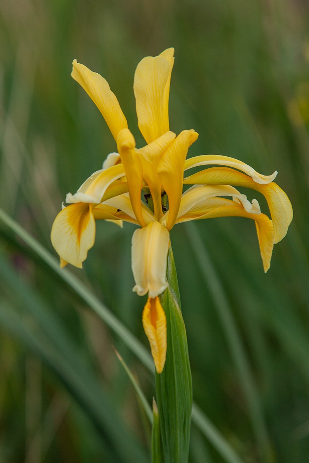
Q: The green leaf @ (136,388) is how far from the camera? (in inches)
A: approx. 9.1 inches
